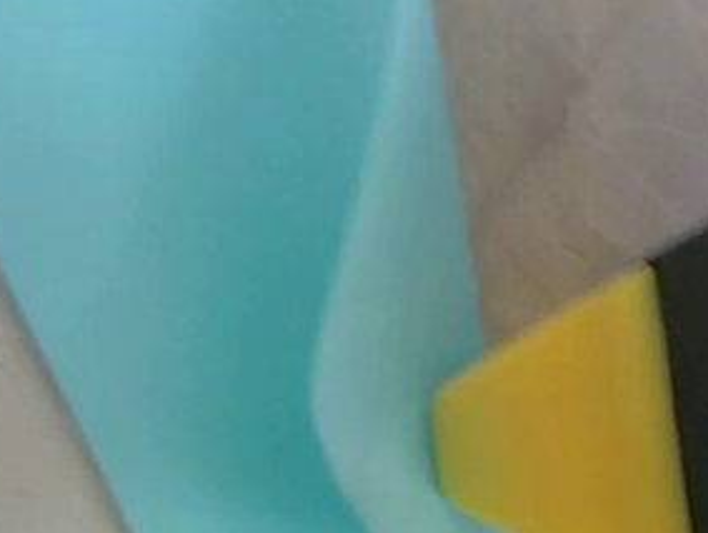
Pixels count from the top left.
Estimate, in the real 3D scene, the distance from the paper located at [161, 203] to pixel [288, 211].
18 mm.
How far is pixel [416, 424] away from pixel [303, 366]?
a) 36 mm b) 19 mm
b
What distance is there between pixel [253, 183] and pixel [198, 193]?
8 mm.
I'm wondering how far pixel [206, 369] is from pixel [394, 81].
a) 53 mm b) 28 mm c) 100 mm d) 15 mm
a
